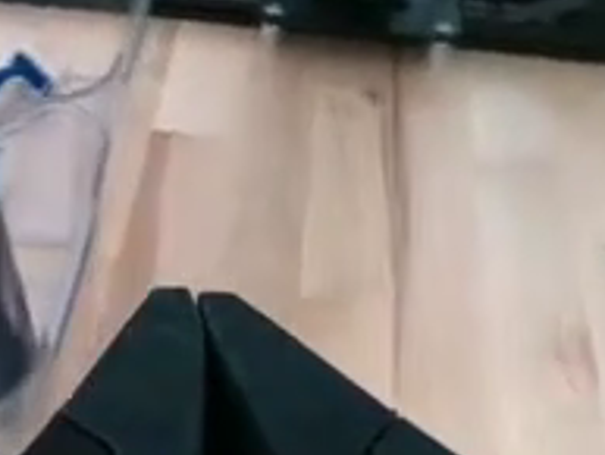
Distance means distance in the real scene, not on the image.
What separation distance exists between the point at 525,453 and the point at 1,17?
422 millimetres

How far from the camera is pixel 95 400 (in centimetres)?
7.7

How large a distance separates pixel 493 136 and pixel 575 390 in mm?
180

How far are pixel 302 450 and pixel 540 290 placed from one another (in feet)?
1.575

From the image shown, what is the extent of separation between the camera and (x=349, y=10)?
667 mm

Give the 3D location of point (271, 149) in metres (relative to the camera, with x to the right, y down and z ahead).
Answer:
(-0.020, -0.045, 0.591)

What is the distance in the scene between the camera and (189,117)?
60.4 cm

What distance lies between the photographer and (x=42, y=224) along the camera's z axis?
1.722 feet

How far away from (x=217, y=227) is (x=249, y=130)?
8.3 cm

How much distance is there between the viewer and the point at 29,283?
49.4 centimetres

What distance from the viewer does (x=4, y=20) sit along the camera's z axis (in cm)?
65.3

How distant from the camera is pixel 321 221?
0.553 metres

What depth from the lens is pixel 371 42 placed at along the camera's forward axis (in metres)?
0.678

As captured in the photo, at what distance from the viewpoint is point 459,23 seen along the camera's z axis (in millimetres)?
670

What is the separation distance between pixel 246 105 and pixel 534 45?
196mm

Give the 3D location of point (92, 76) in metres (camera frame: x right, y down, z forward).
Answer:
(-0.132, -0.094, 0.621)

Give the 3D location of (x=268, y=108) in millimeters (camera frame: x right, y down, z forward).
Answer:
(-23, -72, 617)
